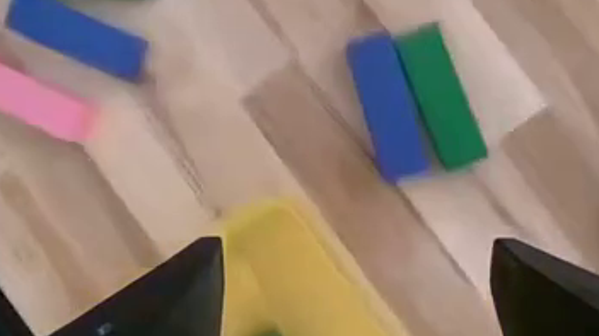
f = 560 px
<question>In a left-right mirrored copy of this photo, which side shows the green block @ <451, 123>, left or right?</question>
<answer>left</answer>
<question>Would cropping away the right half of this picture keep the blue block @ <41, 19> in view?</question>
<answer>yes</answer>
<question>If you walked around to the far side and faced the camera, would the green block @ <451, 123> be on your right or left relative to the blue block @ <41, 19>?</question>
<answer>left</answer>
